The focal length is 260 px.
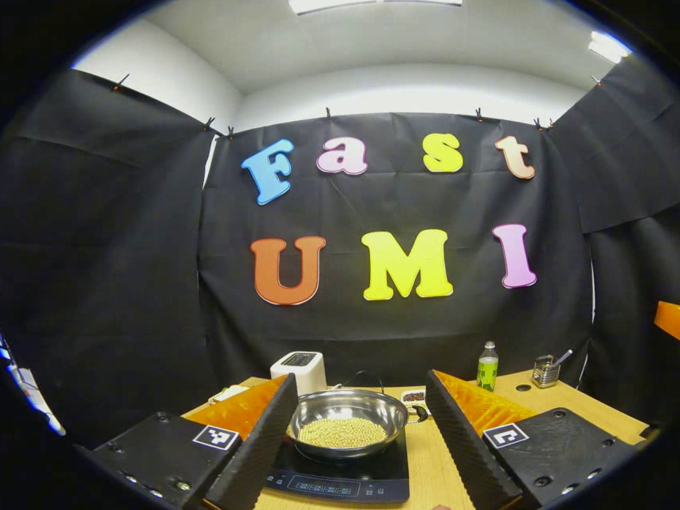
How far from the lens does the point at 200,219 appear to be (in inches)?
43.12

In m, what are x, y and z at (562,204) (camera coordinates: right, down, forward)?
(1.084, -0.312, 0.862)

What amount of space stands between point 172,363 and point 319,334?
24.61 inches

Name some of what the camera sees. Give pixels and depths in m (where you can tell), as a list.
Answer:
- wooden table [436, 473]
- steel pot [346, 421]: 0.443 m
- small dish [413, 395]: 0.642 m
- black induction cooktop [337, 478]
- white toaster [298, 370]

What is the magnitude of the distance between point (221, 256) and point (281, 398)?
41.91 inches

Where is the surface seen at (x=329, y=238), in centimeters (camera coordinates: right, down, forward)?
(-4.4, -7.6, 101.9)

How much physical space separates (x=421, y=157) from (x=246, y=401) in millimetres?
1172

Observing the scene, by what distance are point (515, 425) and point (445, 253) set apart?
0.967 metres

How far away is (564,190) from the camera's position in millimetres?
871

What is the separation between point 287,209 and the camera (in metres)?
1.058

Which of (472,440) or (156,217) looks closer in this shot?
(472,440)

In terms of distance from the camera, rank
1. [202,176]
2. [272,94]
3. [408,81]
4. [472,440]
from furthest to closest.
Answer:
[272,94] → [408,81] → [202,176] → [472,440]

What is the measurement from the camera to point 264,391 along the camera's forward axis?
11.6 centimetres

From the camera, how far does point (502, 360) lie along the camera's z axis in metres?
0.786

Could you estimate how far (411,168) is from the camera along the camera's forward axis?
102.6 cm

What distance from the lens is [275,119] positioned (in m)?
1.476

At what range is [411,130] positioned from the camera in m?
1.055

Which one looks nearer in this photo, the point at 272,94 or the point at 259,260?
the point at 259,260
